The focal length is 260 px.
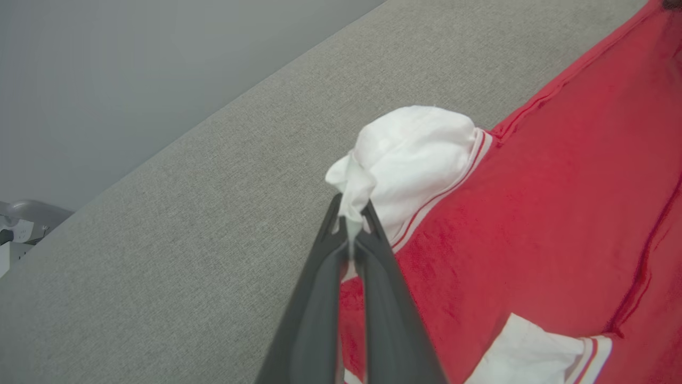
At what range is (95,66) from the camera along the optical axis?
338 millimetres

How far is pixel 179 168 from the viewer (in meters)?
0.257

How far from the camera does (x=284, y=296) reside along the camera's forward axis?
0.632 ft

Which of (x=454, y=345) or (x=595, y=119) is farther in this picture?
(x=595, y=119)

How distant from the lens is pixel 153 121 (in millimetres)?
445

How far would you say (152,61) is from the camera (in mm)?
376

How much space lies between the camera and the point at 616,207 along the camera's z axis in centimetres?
19.5

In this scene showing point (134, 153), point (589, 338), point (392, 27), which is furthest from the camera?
point (134, 153)

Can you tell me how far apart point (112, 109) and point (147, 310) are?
0.354 m

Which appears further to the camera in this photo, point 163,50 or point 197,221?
point 163,50

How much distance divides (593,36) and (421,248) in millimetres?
308

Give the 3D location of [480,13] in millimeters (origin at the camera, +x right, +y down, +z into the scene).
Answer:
(165, -200, 299)

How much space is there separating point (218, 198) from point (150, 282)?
8.6cm

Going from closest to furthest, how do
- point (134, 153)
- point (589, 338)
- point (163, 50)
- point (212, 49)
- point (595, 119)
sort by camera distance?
1. point (589, 338)
2. point (595, 119)
3. point (163, 50)
4. point (212, 49)
5. point (134, 153)

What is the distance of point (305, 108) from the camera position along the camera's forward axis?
0.266m

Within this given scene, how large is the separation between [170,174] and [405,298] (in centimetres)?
27.0

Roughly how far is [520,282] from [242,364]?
205mm

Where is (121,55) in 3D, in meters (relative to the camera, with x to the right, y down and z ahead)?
(-0.304, -0.176, 0.347)

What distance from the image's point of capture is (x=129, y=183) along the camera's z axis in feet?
0.872

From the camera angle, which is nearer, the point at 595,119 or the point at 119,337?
the point at 119,337

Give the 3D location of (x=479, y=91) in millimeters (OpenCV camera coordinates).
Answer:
(134, -88, 248)

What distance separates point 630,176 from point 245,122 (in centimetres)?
35.1

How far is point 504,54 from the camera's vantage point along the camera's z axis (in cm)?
26.5
